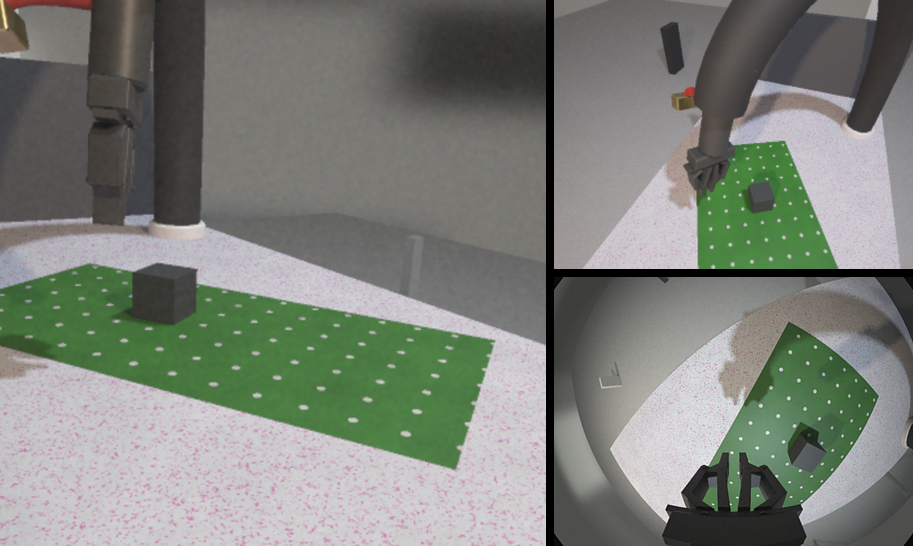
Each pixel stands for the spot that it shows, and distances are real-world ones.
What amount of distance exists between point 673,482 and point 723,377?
317mm

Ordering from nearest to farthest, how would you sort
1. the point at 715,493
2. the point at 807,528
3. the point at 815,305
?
the point at 815,305 < the point at 715,493 < the point at 807,528

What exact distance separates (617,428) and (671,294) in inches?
80.16

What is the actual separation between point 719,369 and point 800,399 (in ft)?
0.51

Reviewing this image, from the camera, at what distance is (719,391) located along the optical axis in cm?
24.5

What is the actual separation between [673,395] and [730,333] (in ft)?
0.56

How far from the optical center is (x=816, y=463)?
18.7cm

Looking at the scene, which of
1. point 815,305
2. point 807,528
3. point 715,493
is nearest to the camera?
point 815,305

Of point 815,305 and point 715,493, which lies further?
point 715,493

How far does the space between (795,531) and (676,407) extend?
0.28 meters

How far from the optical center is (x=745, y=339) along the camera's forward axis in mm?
216

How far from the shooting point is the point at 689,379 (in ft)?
0.82

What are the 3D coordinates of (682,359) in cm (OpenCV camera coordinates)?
(-48.2, -48.7, 114.0)

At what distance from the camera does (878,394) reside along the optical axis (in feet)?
0.57

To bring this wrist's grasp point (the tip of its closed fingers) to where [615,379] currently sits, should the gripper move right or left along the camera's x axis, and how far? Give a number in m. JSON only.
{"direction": "left", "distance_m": 1.594}

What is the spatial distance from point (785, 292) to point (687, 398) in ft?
4.37

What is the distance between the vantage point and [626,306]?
1154mm

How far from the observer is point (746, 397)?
23.7 cm

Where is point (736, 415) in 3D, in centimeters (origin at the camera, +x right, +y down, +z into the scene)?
(0.5, 0.8, 24.7)

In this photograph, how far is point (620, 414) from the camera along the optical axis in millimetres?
1482

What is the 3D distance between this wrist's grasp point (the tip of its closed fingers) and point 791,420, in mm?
141

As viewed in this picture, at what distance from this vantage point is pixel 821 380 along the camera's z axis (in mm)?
202

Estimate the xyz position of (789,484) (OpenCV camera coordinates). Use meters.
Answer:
(0.126, 0.164, 0.253)

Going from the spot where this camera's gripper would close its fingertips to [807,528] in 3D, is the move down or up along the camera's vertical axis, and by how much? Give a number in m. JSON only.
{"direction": "down", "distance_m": 1.701}

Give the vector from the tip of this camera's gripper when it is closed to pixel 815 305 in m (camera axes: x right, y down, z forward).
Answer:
(0.161, -0.263, 0.030)

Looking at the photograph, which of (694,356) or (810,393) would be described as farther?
(694,356)

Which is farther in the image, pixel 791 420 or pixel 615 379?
pixel 615 379
